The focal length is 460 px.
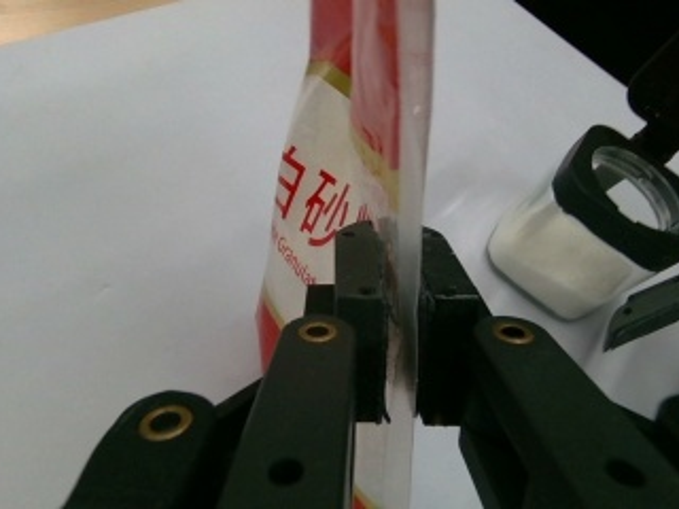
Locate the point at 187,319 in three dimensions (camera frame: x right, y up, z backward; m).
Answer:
(-0.070, -0.030, -0.213)

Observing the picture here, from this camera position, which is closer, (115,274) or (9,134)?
(115,274)

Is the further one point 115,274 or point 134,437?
point 115,274

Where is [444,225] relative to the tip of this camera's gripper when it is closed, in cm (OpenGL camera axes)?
(5.8, 2.0, -18.5)

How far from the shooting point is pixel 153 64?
289 mm

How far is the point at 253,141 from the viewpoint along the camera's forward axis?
0.282 m

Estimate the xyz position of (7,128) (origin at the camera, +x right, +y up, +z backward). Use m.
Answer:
(-0.170, 0.065, -0.234)

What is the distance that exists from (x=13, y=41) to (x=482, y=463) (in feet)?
1.071

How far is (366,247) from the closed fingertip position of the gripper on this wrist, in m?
0.013

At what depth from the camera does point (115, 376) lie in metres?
0.191

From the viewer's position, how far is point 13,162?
22.5 cm

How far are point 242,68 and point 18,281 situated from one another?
0.194m

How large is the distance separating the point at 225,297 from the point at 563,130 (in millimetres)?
330

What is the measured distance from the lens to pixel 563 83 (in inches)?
17.25

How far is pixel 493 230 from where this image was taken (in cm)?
30.9

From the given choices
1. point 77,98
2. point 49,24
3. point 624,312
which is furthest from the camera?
point 49,24

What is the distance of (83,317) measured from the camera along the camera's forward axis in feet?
0.652

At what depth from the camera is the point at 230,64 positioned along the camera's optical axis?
0.311 metres

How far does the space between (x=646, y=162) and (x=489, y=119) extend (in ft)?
0.453

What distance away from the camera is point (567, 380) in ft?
0.208

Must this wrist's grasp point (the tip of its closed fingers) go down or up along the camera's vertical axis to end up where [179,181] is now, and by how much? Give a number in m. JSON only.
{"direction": "up", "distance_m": 0.042}

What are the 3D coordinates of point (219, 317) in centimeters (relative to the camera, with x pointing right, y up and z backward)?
(-5.7, -3.0, -21.8)

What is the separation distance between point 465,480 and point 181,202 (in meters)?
0.198

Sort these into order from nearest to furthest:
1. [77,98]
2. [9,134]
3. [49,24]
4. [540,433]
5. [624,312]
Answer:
[540,433] < [624,312] < [9,134] < [77,98] < [49,24]

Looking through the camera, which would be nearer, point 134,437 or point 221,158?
point 134,437

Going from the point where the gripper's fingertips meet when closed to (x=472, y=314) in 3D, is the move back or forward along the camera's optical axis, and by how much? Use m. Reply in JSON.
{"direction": "back", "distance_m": 0.030}
